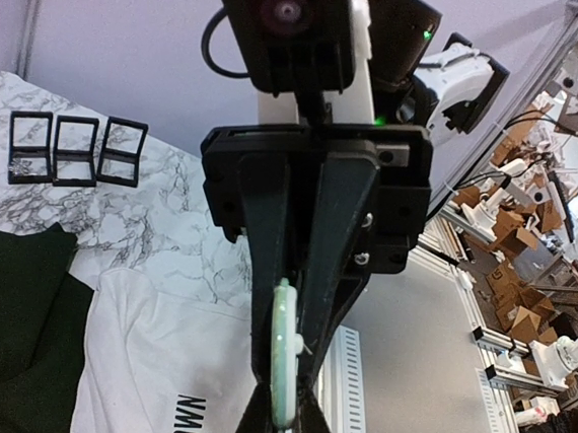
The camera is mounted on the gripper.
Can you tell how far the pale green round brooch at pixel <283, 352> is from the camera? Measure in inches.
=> 3.1 inches
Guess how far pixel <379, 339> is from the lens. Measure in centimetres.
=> 55.7 centimetres
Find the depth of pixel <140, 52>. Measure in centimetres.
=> 59.4 centimetres
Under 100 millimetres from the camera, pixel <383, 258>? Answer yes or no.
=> no
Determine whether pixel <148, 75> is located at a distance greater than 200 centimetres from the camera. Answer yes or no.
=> no
